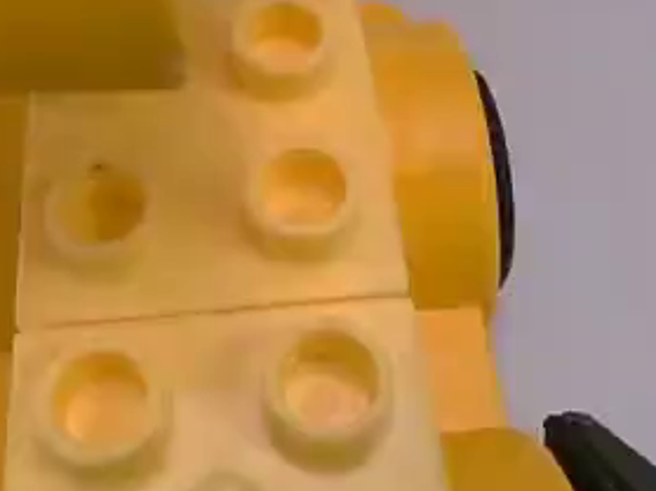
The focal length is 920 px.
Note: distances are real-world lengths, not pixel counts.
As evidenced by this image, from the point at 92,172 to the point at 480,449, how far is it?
0.040 meters

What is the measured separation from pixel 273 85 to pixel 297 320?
22mm

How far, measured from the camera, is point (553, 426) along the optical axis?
3.79 inches

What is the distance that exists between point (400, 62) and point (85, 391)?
44mm

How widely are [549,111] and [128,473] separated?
8.7 cm

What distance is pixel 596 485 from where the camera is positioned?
0.278ft

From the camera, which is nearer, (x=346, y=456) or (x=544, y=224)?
(x=346, y=456)

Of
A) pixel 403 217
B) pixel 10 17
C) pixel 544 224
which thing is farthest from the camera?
pixel 544 224

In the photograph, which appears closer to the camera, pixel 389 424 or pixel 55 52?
pixel 55 52

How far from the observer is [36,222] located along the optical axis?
0.255 feet

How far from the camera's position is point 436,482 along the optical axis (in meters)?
0.069

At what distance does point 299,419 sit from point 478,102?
0.039m

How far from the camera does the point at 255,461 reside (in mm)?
68

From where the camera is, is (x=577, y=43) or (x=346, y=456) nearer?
(x=346, y=456)

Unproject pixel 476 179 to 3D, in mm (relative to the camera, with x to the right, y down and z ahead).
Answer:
(14, -7, 90)

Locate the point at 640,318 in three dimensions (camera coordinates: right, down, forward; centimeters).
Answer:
(3.8, 0.9, 11.8)

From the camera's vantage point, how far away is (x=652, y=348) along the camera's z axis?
0.116m

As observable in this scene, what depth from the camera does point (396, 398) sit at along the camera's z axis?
0.071m

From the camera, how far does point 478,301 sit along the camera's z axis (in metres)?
0.093

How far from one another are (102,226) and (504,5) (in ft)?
0.280

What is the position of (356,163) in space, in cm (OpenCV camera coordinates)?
(0.2, -0.7, 7.9)

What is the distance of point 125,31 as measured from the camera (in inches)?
1.90

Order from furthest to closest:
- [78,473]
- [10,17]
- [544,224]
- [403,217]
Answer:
1. [544,224]
2. [403,217]
3. [78,473]
4. [10,17]
